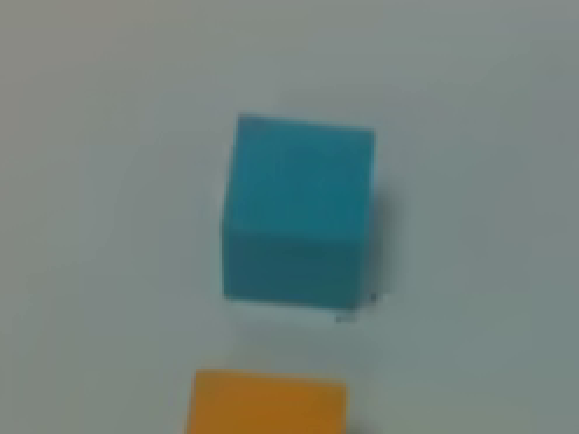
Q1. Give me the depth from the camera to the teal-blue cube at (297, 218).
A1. Maybe 39.1 cm.

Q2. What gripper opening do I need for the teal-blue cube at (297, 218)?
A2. Probably around 4.1 cm.

